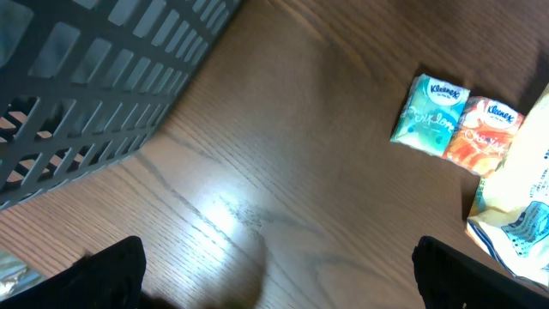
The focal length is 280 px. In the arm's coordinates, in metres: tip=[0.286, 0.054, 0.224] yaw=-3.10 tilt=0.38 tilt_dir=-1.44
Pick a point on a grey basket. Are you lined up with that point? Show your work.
Grey basket: at (101, 57)
Where the gripper would land: (282, 168)
Offset right in the picture ~ -0.098 m
Offset up in the picture ~ 0.082 m
Picture right, in the arm's axes = (cos(yaw), sin(yaw)) = (cos(-3.10), sin(-3.10)) = (-0.999, -0.042)
Picture up, in the arm's axes = (-sin(yaw), cos(yaw)) = (0.042, -0.999)
Move = offset right * picture right + offset up * picture up = -0.098 * (-0.999, -0.042) + 0.082 * (0.042, -0.999) = (0.101, -0.078) m
New position = tip + move = (0.286, 0.054) + (0.101, -0.078) = (0.387, -0.024) m
Length of the move = sqrt(0.101**2 + (-0.078)**2) = 0.128 m
Lined up (within 0.02 m)? 0.128 >= 0.02, so no
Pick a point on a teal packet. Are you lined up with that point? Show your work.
Teal packet: at (437, 99)
Where the gripper would land: (282, 168)
Offset right in the picture ~ 0.157 m
Offset up in the picture ~ 0.078 m
Picture right, in the arm's axes = (cos(yaw), sin(yaw)) = (cos(-3.10), sin(-3.10)) = (-0.999, -0.042)
Picture up, in the arm's axes = (-sin(yaw), cos(yaw)) = (0.042, -0.999)
Move = offset right * picture right + offset up * picture up = 0.157 * (-0.999, -0.042) + 0.078 * (0.042, -0.999) = (-0.154, -0.085) m
New position = tip + move = (0.286, 0.054) + (-0.154, -0.085) = (0.132, -0.031) m
Length of the move = sqrt((-0.154)**2 + (-0.085)**2) = 0.176 m
Lined up (within 0.02 m)? 0.176 >= 0.02, so no
